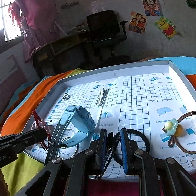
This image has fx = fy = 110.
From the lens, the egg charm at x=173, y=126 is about 4.1 inches away.
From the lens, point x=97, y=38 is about 57.2 inches away.
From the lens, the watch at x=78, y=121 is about 5.8 inches away.
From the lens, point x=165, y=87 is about 7.4 inches away.
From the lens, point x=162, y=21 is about 44.6 inches away.
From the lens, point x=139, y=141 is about 5.0 inches away.
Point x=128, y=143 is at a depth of 3.3 inches.
